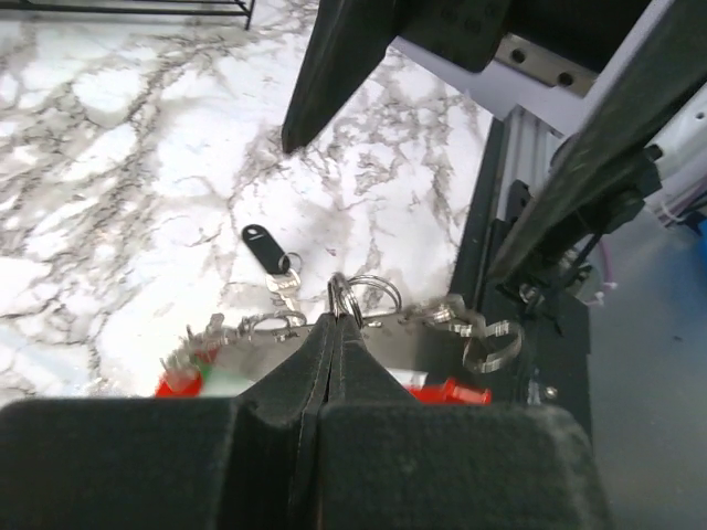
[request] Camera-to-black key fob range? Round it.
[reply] 32 centimeters.
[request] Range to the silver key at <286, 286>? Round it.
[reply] 32 centimeters.
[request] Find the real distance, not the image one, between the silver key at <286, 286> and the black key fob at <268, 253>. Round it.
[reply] 3 centimeters.
